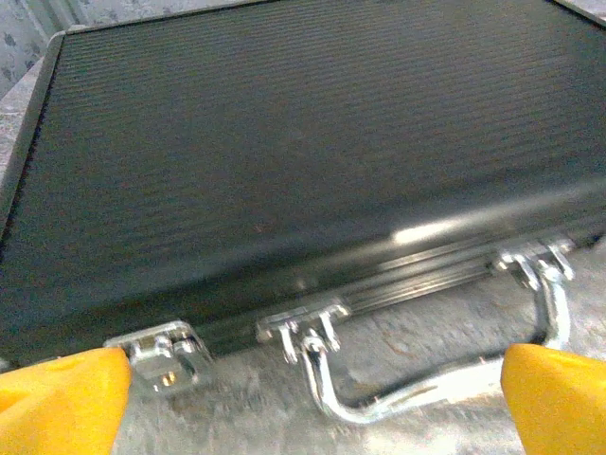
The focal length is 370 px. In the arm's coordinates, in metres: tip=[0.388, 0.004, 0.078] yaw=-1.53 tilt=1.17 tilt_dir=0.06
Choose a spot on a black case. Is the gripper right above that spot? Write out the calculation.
Black case: at (285, 161)
Spot straight below the gripper: (319, 428)
Gap right in the picture ~ -0.009 m
Gap up in the picture ~ 0.070 m
Picture right, in the arm's axes = (cos(yaw), sin(yaw)) = (cos(-1.53), sin(-1.53)) = (0.041, -0.999)
Picture up, in the arm's axes = (-sin(yaw), cos(yaw)) = (0.999, 0.041)
Move = gap right * picture right + gap up * picture up = -0.009 * (0.041, -0.999) + 0.070 * (0.999, 0.041) = (0.070, 0.012) m
New position = tip + move = (0.388, 0.004) + (0.070, 0.012) = (0.458, 0.016) m
Length of the move = sqrt(0.070**2 + 0.012**2) = 0.071 m
Lined up (within 0.02 m)? 0.071 >= 0.02, so no
